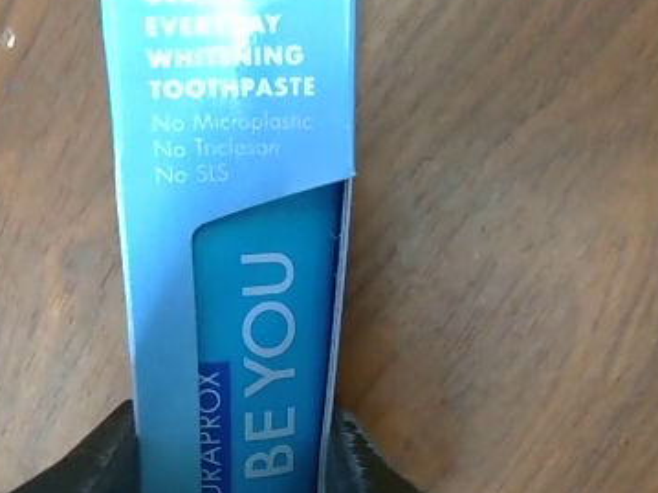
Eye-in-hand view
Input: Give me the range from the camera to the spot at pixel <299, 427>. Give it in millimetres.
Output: 118 mm
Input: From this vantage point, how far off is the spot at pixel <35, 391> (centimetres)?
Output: 14.9 cm
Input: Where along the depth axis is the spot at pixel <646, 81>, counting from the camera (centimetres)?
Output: 13.7 cm
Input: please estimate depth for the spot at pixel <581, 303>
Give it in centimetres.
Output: 14.6 cm
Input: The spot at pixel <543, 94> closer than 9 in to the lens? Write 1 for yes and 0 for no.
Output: 1
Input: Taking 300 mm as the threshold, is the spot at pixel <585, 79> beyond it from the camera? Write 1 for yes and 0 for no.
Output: 0
